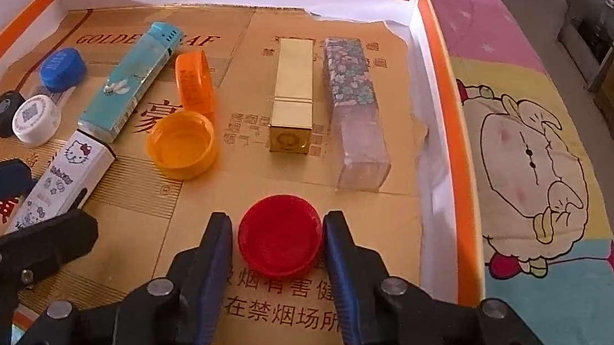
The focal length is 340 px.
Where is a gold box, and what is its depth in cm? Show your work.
Position in the image: (294, 89)
Edge pixels: (274, 95), (312, 97)
Size in pixels = sqrt((312 - 274)**2 + (97 - 95)**2) = 38 px
Physical size ~ 1.7 cm
Depth = focal length * physical size / size in pixels = 340 * 1.7 / 38 = 15.2 cm
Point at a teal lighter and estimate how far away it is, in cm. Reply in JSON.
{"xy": [114, 102], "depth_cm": 15.7}
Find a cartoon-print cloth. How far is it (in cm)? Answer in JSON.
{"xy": [550, 263], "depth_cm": 11.2}
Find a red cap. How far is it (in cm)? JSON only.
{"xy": [278, 232], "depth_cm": 12.0}
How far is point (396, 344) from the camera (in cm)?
6.1
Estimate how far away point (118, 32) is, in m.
0.22
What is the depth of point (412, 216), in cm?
13.2
